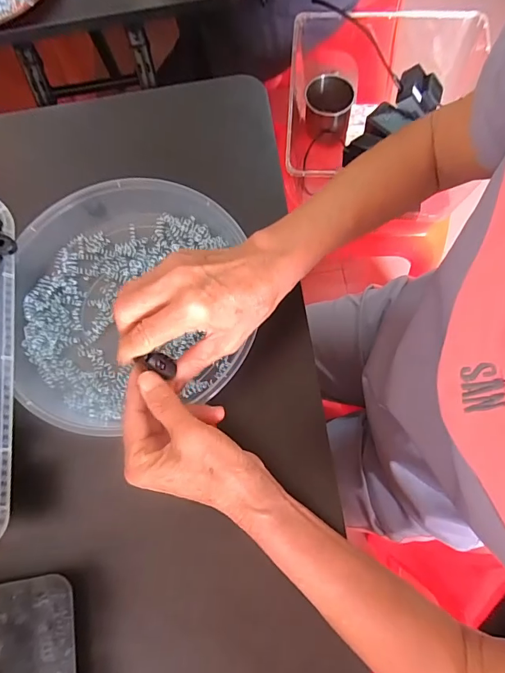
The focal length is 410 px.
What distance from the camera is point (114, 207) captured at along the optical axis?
432mm

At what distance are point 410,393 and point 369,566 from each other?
0.15m

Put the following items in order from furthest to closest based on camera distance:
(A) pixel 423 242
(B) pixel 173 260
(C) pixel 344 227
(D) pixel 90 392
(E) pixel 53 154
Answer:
(A) pixel 423 242 > (E) pixel 53 154 > (D) pixel 90 392 > (C) pixel 344 227 > (B) pixel 173 260

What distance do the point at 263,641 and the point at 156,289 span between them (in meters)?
0.28

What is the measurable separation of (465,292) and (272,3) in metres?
0.76

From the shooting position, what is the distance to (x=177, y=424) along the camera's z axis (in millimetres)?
262

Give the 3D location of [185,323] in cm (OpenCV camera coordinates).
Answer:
(-4.3, -0.7, 27.1)

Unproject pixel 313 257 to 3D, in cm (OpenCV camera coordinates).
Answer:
(4.7, -5.9, 31.6)

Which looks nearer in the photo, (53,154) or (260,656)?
(260,656)

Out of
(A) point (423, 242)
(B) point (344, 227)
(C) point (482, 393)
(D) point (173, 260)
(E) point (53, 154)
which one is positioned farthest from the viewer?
(A) point (423, 242)

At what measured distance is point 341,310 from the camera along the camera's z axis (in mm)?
565

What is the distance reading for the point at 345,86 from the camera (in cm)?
73.5

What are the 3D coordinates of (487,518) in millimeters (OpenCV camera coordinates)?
(151, 118, 248)

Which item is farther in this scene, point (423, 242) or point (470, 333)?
point (423, 242)

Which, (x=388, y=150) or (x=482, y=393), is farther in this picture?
(x=388, y=150)

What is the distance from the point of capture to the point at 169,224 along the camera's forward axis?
0.42m

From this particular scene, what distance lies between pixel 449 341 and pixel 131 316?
21.2 centimetres

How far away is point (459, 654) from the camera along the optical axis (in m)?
0.24

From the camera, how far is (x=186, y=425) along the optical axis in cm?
26.2

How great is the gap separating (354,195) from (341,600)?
303 millimetres

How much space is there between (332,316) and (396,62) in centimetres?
52.8

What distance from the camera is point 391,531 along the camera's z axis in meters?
0.48

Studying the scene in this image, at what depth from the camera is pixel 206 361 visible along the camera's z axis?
302mm
